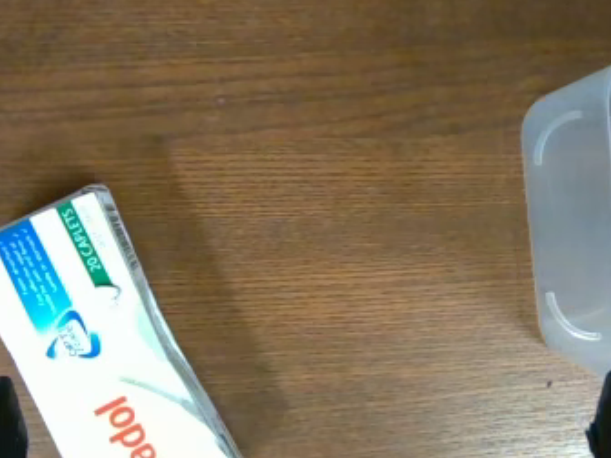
Q: Horizontal centring check: should the white Panadol box seen at x=140, y=435 move left or right, with the camera held still?
(1) right (2) left
A: 1
Q: Should the gripper move down or up in the image if it needs to back off from the white Panadol box seen at x=140, y=435?
(1) up (2) down
A: 1
